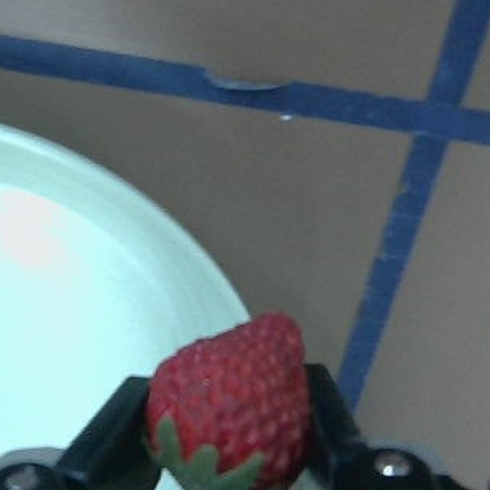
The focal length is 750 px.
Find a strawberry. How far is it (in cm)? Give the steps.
Position in the image: (229, 400)
Opposite edges: (147, 418), (309, 418)
Span in pixels = 309 − 147 = 162 px
Physical span ≈ 2.8 cm
Distance = focal length × physical span ÷ span in pixels = 750 × 2.8 ÷ 162 = 13.0 cm
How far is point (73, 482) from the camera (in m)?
0.108
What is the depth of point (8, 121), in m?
0.211
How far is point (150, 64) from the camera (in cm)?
19.9
